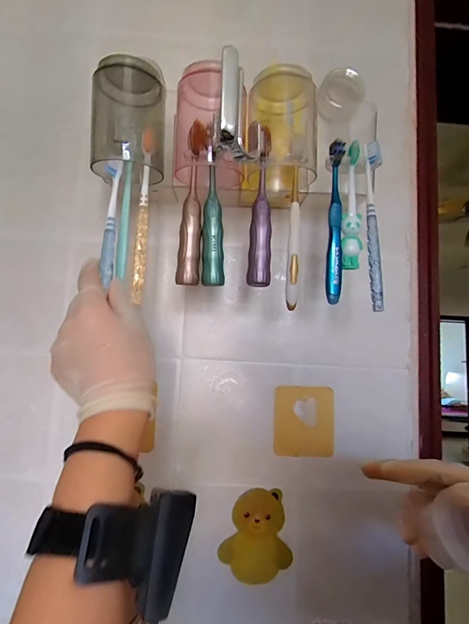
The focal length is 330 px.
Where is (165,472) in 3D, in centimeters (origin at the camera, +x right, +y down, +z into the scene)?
(-8.5, 19.8, 40.8)

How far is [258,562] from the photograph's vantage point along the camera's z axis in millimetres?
393

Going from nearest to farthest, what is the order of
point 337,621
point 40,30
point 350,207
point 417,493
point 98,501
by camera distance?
1. point 98,501
2. point 417,493
3. point 350,207
4. point 337,621
5. point 40,30

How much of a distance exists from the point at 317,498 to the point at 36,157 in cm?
58.1

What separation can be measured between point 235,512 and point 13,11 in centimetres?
71.1

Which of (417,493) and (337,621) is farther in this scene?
(337,621)

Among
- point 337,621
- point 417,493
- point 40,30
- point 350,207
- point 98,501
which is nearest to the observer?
point 98,501

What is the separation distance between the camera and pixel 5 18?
1.452ft

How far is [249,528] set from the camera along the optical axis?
0.400 metres

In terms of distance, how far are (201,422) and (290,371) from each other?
0.131 m

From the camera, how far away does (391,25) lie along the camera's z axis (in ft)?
1.583

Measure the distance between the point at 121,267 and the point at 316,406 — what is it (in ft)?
0.939

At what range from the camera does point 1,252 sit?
431 millimetres

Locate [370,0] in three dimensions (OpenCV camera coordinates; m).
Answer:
(0.198, -0.453, 0.481)

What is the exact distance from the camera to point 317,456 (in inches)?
16.22

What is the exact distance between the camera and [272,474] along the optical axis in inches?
16.16

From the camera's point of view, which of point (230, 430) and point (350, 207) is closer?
point (350, 207)

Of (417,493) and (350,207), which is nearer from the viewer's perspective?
(417,493)

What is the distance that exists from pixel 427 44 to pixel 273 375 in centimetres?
51.8

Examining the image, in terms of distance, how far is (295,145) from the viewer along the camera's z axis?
1.163ft

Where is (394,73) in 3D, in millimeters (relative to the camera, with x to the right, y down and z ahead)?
(233, -348, 482)

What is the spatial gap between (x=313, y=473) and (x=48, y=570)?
0.307 meters

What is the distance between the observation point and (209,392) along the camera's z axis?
0.426 meters
